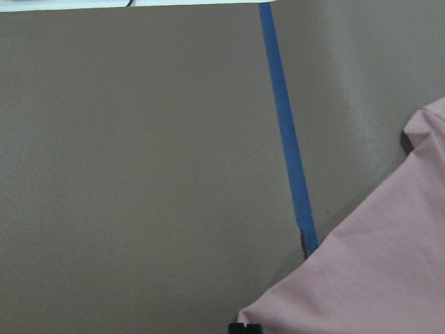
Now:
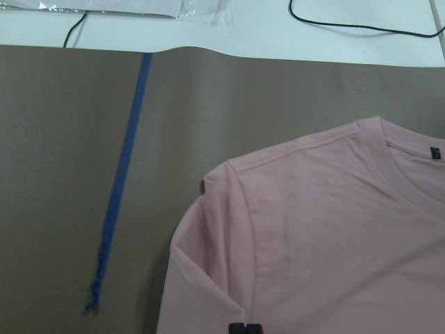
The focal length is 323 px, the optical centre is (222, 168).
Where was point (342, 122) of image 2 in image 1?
out of view
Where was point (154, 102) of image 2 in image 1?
[296, 52]
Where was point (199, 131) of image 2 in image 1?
[366, 78]
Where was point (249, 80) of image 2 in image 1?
[398, 18]
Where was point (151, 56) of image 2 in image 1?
[268, 5]
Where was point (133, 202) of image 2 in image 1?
[321, 173]
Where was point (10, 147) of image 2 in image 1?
[123, 126]
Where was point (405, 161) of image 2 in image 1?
out of view
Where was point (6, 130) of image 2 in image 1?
[111, 106]
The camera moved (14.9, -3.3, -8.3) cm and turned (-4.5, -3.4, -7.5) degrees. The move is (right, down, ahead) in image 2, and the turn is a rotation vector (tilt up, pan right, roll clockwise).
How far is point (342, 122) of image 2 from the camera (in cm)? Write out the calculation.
Same point in image 1: out of view, so can't triangulate
Estimated depth ≈ 31.1 cm
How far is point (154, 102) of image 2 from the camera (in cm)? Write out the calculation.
Same point in image 1: (296, 52)
Lens distortion: small
Without the rotation = (296, 52) rotated by (4.5, 3.4, 7.5) degrees = (336, 33)
Parallax in x = 336 − 154 = 182 px
Pixels from centre = 336 − 222 = 114 px
Depth = (focal length × move right − pixels from centre × move ahead) / parallax = (323 × 14.9 − 114 × (-8.3)) / 182 = (4812.7 − (-946.2)) / 182 = 5758.9 / 182 = 31.6 cm
